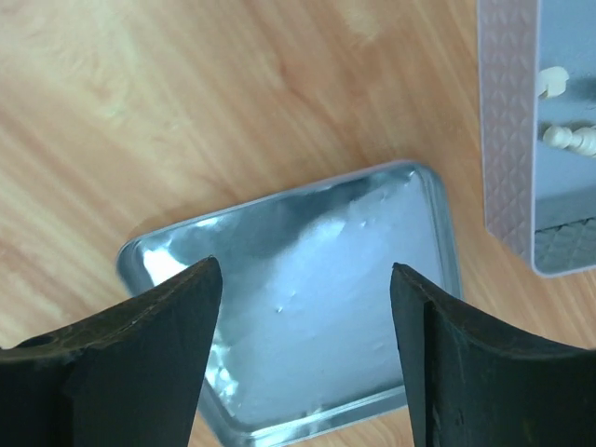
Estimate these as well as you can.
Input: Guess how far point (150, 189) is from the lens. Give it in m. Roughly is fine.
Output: 0.22 metres
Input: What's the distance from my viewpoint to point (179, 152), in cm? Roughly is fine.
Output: 21 centimetres
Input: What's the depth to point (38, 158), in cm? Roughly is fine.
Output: 21 centimetres
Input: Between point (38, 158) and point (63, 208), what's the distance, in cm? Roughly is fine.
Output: 3 centimetres
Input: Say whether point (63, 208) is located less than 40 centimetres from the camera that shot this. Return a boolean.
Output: true
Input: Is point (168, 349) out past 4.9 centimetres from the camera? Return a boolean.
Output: true
